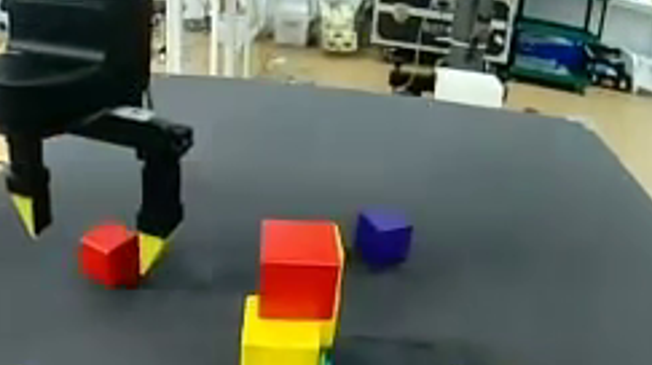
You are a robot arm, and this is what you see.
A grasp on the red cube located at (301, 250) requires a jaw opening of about 30 mm.
